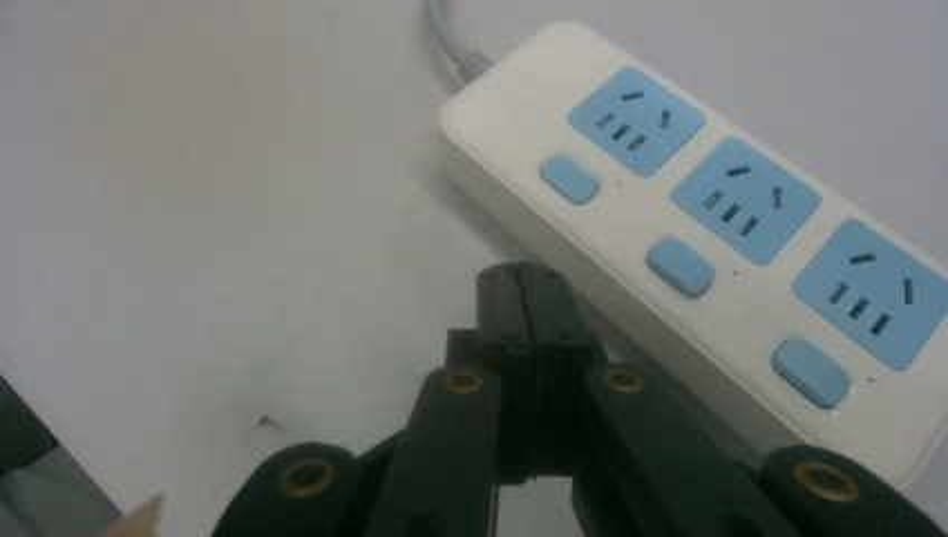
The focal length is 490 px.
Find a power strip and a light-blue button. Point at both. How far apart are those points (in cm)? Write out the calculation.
Power strip: at (781, 303), depth ≈ 13.3 cm
Light-blue button: at (803, 365), depth ≈ 12.5 cm
Difference in the image plane ≈ 1.6 cm
Depth difference = 13.3 − 12.5 = 0.8 cm
Total distance = √(difference in the image plane² + depth difference²) = √(1.6² + 0.8²) = 1.8 cm
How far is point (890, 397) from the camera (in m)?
0.12
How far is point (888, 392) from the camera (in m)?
0.12
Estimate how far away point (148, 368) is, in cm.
16.1
